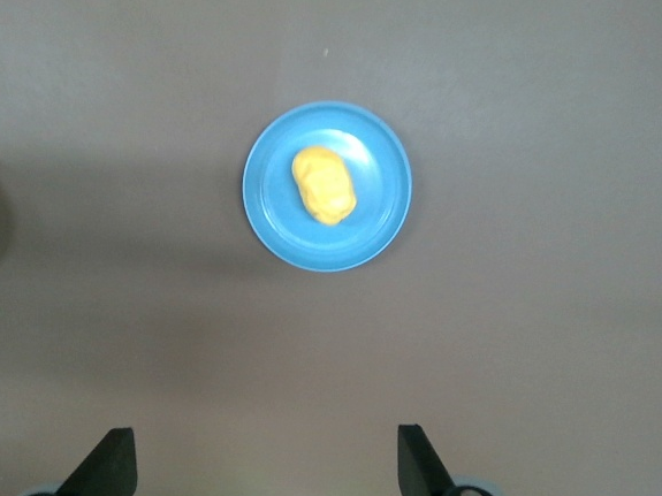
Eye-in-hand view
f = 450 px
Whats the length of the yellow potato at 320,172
Around 8.9 cm.
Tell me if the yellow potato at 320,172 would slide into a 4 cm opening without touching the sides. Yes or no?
No.
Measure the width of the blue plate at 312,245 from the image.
Around 19.7 cm.
